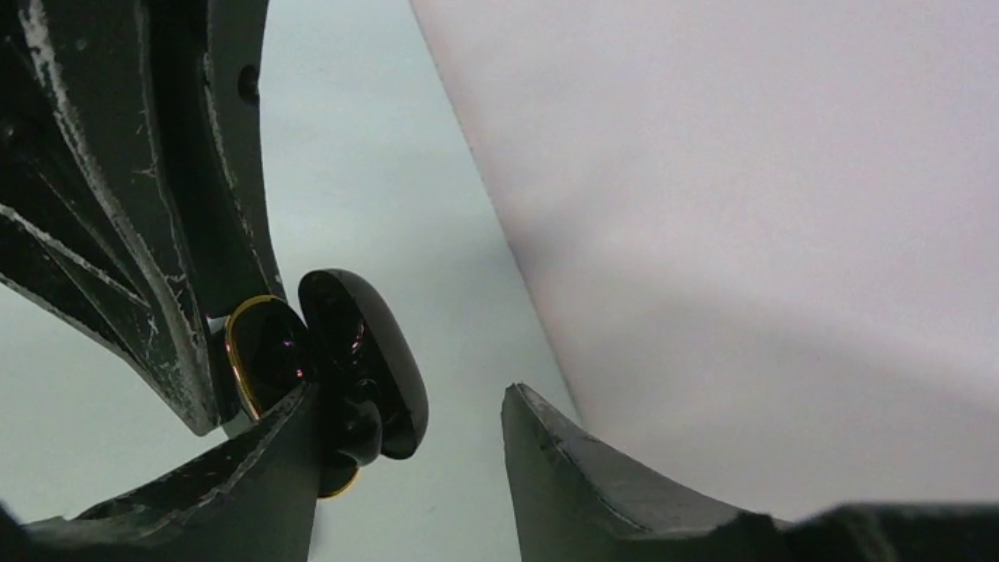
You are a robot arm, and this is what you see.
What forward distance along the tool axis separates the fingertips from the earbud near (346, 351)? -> Looks like 9mm.
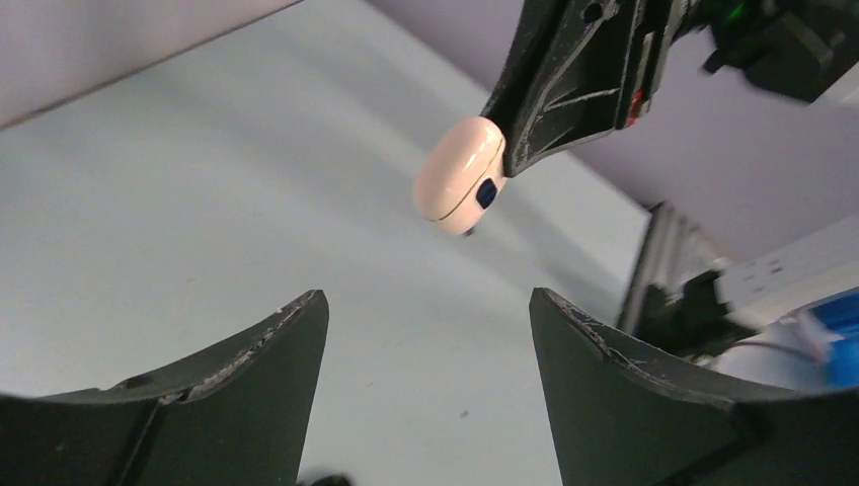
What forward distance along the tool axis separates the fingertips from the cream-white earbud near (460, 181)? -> Looks like 63mm.
